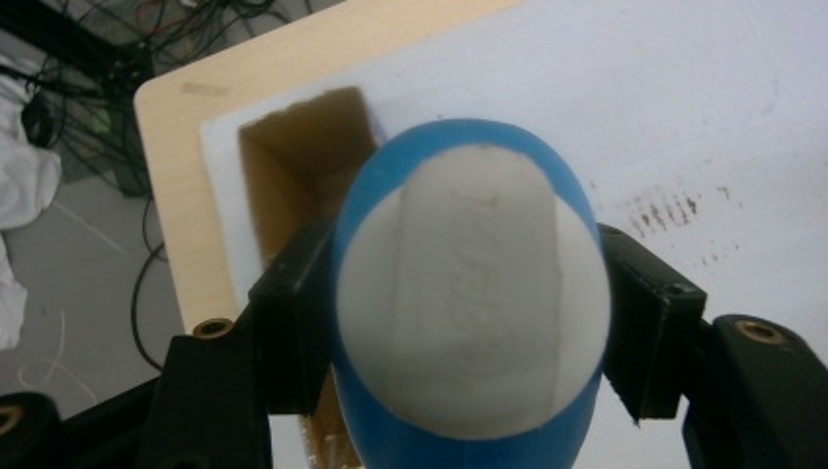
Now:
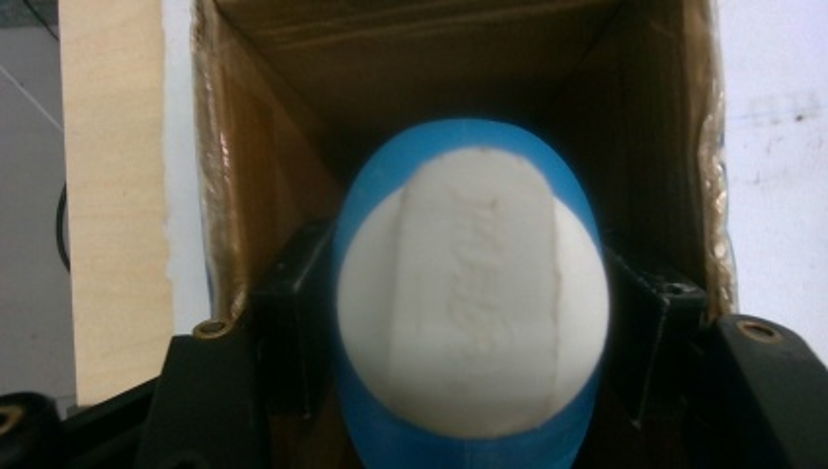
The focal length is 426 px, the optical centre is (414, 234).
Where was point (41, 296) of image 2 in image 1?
[130, 386]
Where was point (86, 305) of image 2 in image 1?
hidden
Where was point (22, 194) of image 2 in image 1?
[102, 308]
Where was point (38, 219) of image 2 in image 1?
[117, 325]
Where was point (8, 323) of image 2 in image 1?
hidden
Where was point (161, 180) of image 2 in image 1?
[231, 292]
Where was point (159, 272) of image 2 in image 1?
hidden
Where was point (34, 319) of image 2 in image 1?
hidden
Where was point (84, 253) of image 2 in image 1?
hidden
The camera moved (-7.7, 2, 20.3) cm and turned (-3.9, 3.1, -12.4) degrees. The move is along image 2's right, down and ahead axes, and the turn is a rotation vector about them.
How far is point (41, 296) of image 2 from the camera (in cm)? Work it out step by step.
In image 1: (130, 386)
Lens distortion: small
Corrected for the turn = (130, 386) rotated by (3.9, -3.1, 12.4) degrees = (77, 292)
Parallax in x = 77 - 41 = 36 px
Pixels from centre = 77 - 414 = -337 px
Depth = (focal length * move right - pixels from centre * move ahead) / parallax = (426 * (-7.7) - (-337) * 20.3) / 36 = (-3280.2 - (-6841.1)) / 36 = 3560.9 / 36 = 98.9 cm
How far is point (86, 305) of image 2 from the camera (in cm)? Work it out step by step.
In image 1: hidden, so can't triangulate
Depth ~ 28.0 cm
